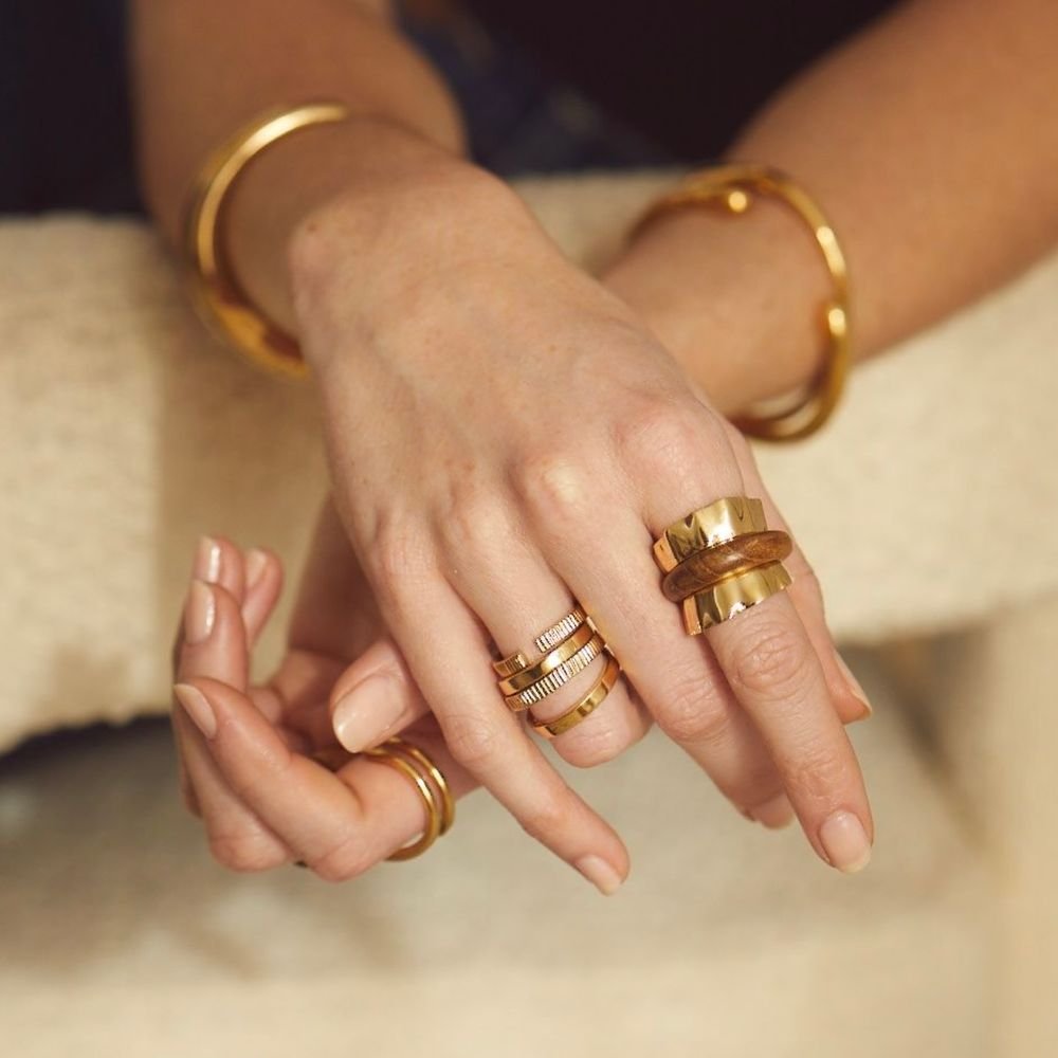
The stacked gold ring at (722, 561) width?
2.3 cm.
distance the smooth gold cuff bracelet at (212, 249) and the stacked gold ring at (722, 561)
15.0 cm.
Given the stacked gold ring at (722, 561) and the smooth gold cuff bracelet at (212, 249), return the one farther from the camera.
The smooth gold cuff bracelet.
